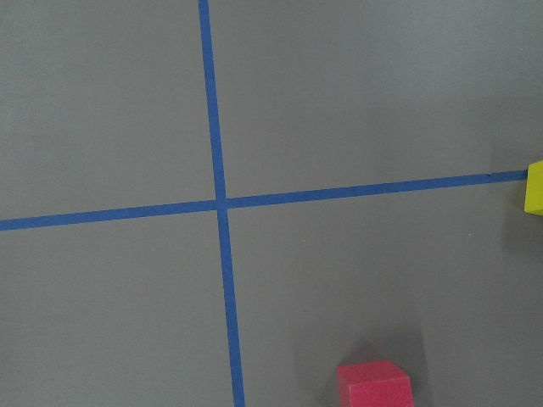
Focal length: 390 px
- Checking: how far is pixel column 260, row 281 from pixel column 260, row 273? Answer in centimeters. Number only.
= 0.8
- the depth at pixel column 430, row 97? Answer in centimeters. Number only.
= 39.7
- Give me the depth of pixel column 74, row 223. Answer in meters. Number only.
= 0.369
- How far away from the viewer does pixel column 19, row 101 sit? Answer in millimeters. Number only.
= 379
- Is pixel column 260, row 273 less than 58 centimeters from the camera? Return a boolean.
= true
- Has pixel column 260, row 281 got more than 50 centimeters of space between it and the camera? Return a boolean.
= false
